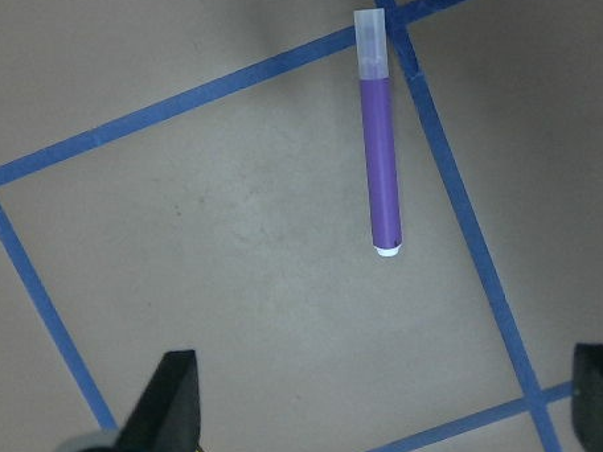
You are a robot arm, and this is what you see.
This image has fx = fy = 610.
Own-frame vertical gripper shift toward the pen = Up.
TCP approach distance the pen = 0.165 m.
